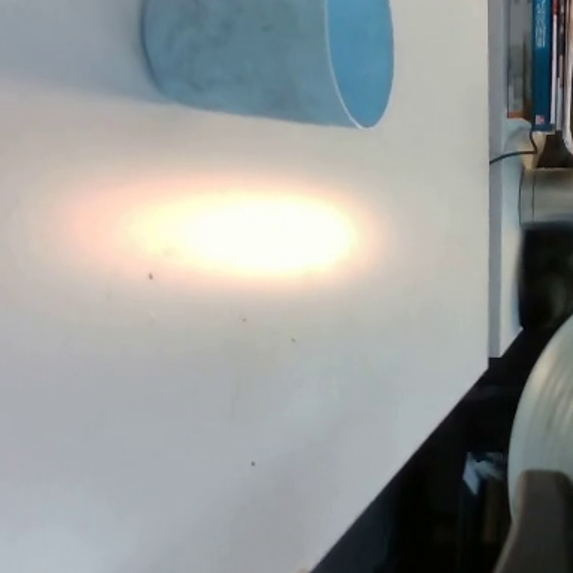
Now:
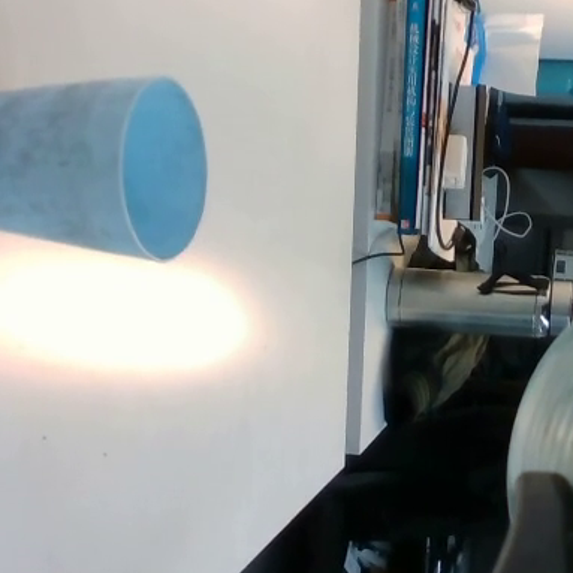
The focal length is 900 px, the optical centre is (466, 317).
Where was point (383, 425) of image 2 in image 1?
[519, 329]
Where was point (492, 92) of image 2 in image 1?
out of view
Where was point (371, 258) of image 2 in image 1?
[505, 157]
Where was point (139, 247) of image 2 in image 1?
[346, 113]
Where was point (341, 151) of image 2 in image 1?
[475, 43]
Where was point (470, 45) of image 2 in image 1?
out of view
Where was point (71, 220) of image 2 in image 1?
[275, 90]
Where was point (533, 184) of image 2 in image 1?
out of view
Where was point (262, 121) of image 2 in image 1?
[406, 9]
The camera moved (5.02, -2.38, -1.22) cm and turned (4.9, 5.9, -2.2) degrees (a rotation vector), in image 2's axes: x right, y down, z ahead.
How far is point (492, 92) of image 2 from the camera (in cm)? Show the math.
In image 1: out of view, so can't triangulate
Depth by eye ≈ 128.6 cm
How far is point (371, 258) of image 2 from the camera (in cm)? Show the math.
In image 1: (505, 157)
Lens distortion: small
Corrected for the turn = (505, 157) rotated by (-4.9, -5.9, 2.2) degrees = (417, 235)
Parallax in x = 417 − 371 = 46 px
Pixels from centre = 417 − 466 = -49 px
Depth = (focal length × move right − pixels from centre × move ahead) / parallax = (900 × 5.02 − (-49) × (-1.22)) / 46 = (4518 − 59.78) / 46 = 4458.22 / 46 = 96.9 cm
